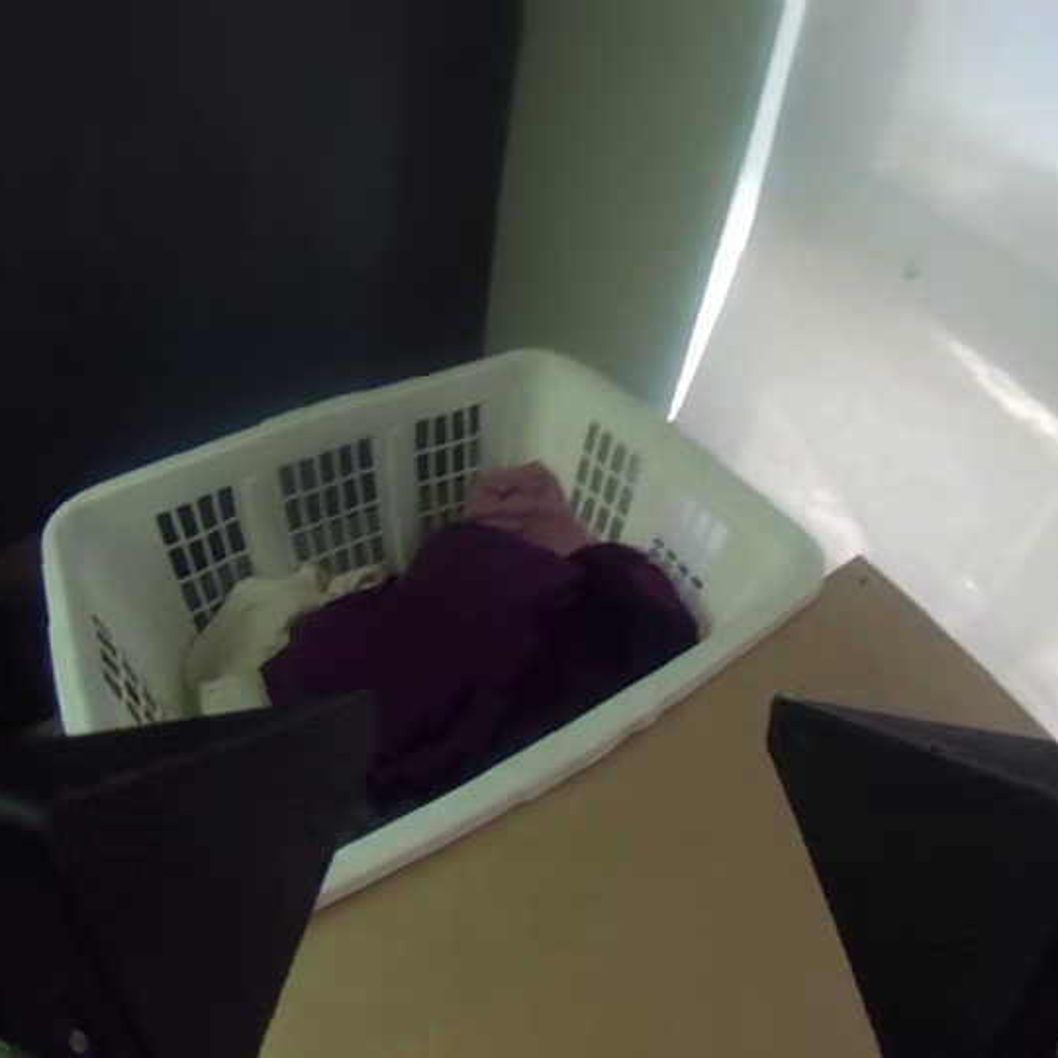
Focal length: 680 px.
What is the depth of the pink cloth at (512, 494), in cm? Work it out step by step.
Actual size ~ 12.6 cm
Opposite edges: (475, 480), (581, 522)
Size in the image = sqrt((581 - 475)**2 + (522 - 480)**2) = 114 px
Depth = focal length * actual size / size in the image = 680 * 12.6 / 114 = 75.2 cm
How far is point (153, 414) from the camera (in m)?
1.028
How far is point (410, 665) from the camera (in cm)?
58.3
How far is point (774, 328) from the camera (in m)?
0.795
